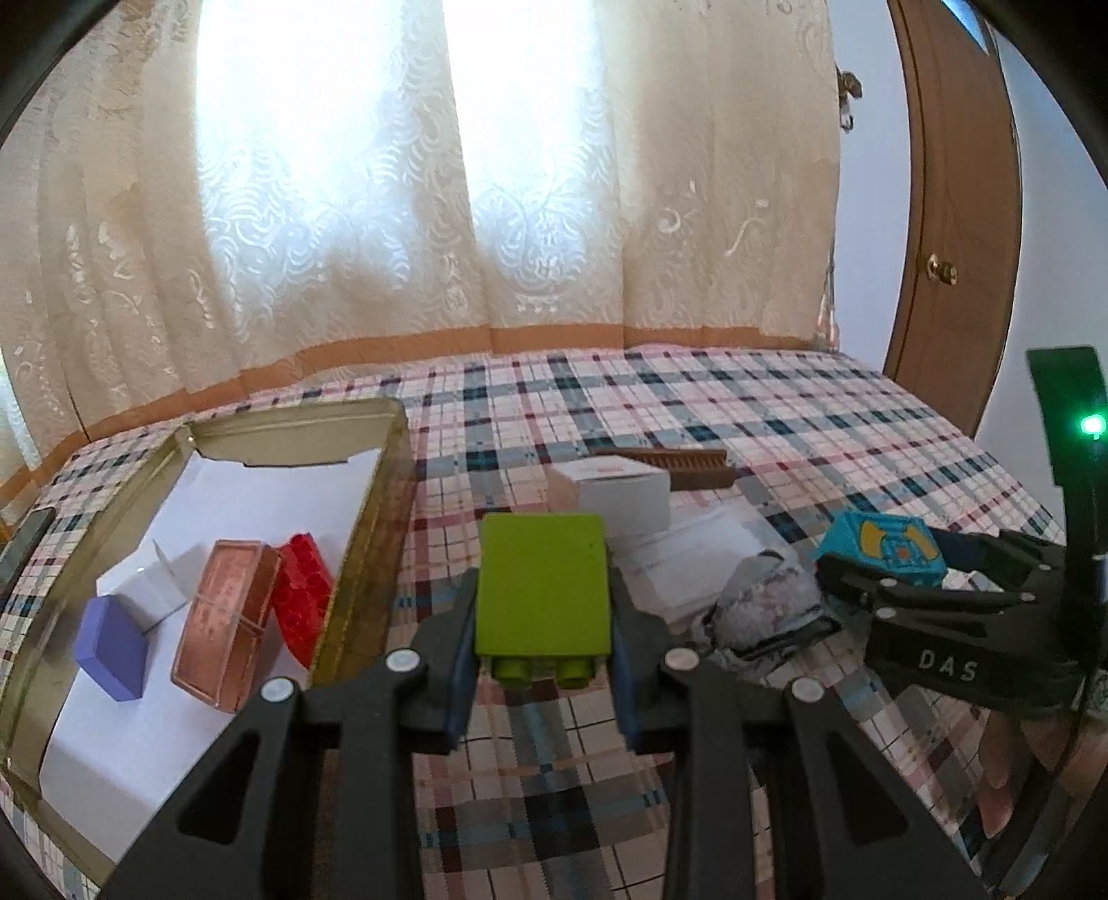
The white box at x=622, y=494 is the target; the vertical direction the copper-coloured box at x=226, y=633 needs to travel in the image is up.
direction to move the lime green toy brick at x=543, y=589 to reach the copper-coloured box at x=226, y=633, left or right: left
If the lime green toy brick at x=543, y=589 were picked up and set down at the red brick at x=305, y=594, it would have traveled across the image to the left.
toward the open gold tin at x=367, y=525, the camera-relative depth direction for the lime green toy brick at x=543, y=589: farther
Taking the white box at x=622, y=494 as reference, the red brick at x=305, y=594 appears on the left side in the photo.
